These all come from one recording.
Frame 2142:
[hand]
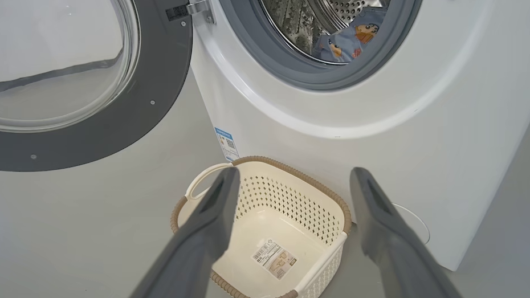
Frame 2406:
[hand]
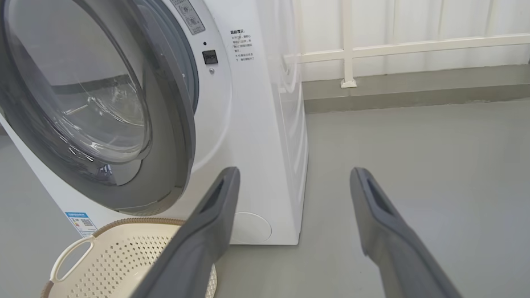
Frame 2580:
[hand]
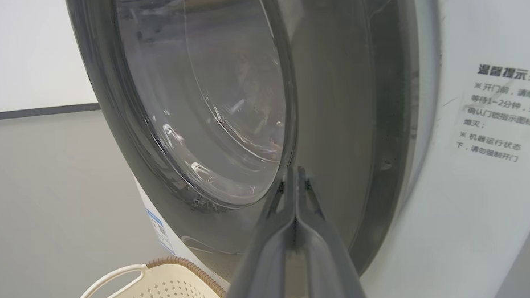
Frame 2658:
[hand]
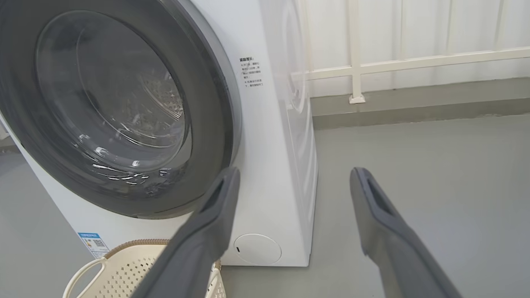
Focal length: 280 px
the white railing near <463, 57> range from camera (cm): 95.0
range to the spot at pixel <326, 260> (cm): 61.2
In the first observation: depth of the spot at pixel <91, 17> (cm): 37.2
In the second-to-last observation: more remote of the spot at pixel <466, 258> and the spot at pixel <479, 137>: spot at pixel <466, 258>
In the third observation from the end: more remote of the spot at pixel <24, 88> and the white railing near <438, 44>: white railing near <438, 44>
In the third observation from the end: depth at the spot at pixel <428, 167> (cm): 74.3
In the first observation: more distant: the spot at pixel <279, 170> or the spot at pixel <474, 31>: spot at pixel <279, 170>
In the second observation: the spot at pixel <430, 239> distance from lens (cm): 55.7
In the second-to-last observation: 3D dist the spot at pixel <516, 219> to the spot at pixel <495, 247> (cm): 1.8
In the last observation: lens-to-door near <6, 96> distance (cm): 48.5
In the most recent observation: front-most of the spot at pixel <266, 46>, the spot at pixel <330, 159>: spot at pixel <266, 46>
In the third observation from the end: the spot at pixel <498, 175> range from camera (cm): 66.0
